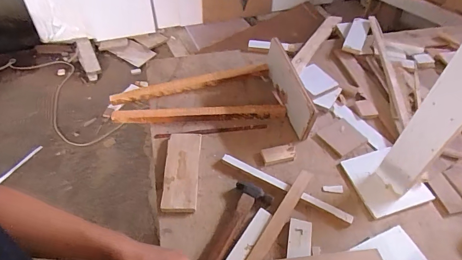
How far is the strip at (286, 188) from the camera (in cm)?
77.1
